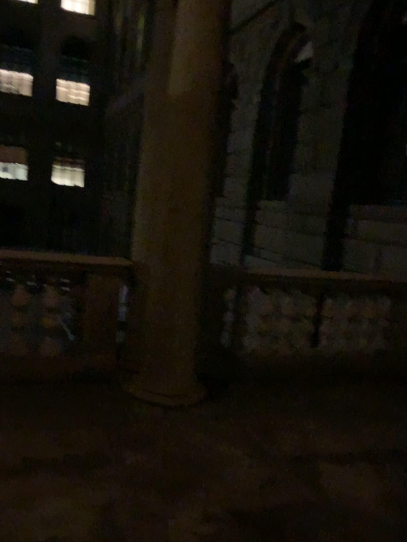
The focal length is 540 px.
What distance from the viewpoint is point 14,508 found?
2502mm

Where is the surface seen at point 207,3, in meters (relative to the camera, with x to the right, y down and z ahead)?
(0.02, -1.71, 3.48)

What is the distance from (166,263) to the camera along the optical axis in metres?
3.67

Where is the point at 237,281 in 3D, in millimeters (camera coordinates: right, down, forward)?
(291, 89, 4579)

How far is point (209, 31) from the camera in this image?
347 cm

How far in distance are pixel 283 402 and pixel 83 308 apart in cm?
175

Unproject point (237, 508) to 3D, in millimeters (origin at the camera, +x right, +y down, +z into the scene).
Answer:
(173, 1208, 2690)

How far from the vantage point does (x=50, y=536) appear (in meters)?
2.33

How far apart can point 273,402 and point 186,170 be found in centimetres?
195

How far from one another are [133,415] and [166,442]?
475 millimetres

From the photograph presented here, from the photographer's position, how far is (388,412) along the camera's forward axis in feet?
14.0

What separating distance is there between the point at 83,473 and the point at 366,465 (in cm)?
173

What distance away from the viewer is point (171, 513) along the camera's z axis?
8.50 ft

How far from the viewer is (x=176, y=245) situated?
3.63 meters

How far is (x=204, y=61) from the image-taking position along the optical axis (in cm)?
350

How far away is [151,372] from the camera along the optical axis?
3.81 m

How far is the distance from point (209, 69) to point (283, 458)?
8.25 ft
